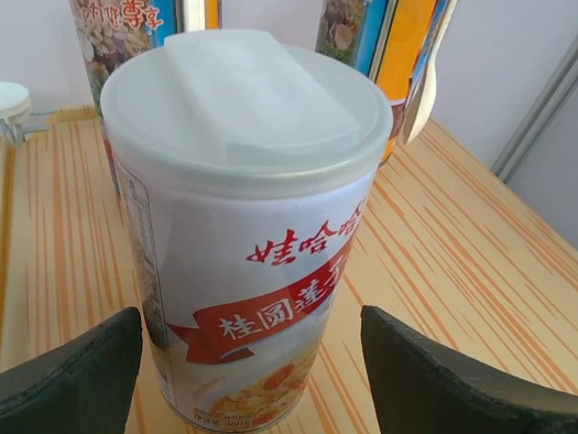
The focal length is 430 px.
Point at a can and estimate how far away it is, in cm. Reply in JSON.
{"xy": [247, 171], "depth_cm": 7.8}
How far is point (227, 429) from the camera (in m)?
0.156
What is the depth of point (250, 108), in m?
0.090
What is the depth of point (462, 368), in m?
0.090
